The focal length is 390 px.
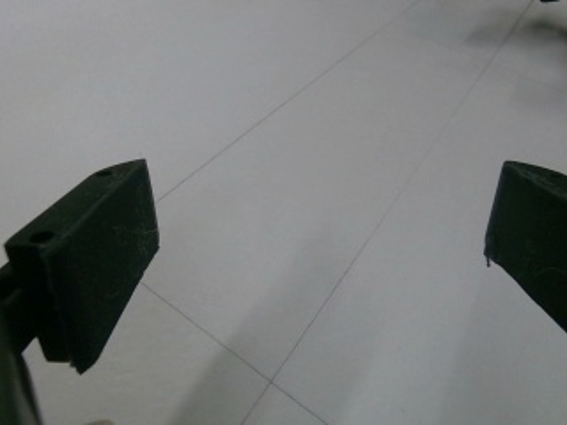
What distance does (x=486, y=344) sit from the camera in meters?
0.152

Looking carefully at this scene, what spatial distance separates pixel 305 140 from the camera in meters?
0.223

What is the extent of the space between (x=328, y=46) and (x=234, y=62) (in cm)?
8.0

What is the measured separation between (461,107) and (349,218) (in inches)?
5.59

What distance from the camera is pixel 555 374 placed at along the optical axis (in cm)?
14.7

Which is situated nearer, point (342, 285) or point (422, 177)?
point (342, 285)

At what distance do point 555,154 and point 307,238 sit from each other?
0.183 metres

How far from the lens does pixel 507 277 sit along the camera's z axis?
175 mm

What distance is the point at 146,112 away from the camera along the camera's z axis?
0.733 feet

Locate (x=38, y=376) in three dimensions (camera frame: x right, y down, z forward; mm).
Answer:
(-81, 54, 129)

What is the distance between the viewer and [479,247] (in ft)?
0.607

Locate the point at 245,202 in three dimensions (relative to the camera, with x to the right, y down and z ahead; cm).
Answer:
(-1.8, -0.5, 18.7)

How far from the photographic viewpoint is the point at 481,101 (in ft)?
0.889

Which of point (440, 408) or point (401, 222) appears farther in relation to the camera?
point (401, 222)

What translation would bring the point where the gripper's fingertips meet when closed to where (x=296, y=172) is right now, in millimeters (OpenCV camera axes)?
(-1, -17, 97)

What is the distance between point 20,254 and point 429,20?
1.279 feet

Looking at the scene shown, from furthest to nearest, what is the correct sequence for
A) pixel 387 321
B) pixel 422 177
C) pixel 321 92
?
pixel 321 92 > pixel 422 177 > pixel 387 321

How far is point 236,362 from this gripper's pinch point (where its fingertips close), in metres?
0.071

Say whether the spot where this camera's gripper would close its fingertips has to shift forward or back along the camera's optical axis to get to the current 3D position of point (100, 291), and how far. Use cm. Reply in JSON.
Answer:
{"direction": "back", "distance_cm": 3.4}

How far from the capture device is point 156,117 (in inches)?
8.71

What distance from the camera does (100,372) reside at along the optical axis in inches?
5.17

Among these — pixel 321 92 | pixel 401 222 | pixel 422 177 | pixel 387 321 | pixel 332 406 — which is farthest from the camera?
pixel 321 92

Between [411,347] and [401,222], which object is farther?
[401,222]

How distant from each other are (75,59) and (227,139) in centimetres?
12.2

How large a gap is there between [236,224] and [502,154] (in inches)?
6.81

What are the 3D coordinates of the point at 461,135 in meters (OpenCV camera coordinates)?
(0.115, -0.050, 0.243)

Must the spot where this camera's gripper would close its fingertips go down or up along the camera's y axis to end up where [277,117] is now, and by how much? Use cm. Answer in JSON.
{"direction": "up", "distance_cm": 5.3}
